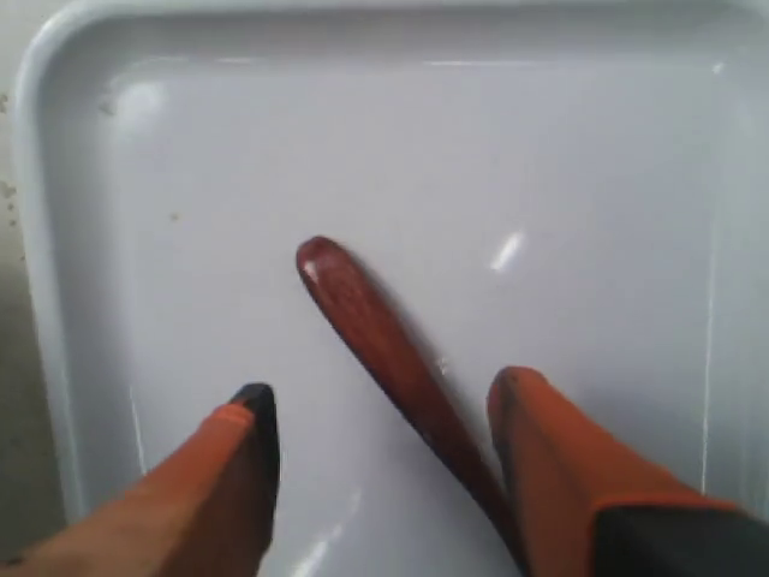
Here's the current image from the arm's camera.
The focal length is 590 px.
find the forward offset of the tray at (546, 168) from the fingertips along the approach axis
The tray: 4.8 cm.
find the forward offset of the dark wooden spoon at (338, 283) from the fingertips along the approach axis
The dark wooden spoon: 3.8 cm.
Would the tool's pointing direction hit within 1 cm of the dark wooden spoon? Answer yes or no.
No
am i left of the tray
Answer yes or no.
Yes
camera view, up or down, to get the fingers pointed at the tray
Up.
